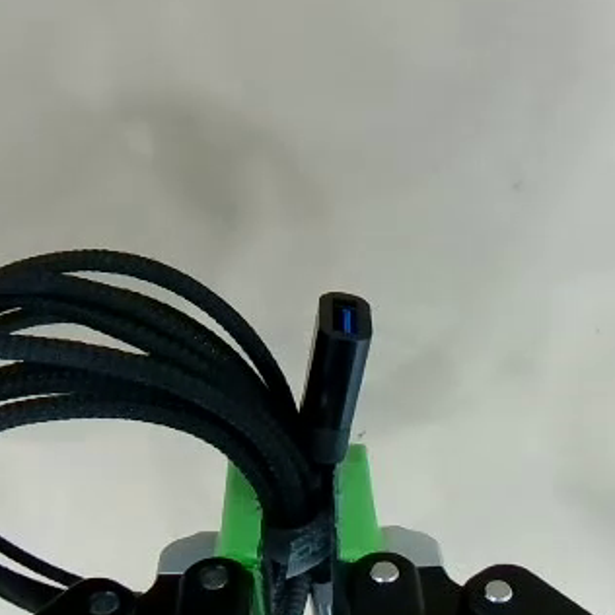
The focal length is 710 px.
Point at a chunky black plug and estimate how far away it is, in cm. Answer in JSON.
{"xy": [337, 357], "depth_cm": 12.5}
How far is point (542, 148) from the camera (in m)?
0.213
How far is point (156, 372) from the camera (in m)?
0.120
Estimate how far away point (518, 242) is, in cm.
22.6
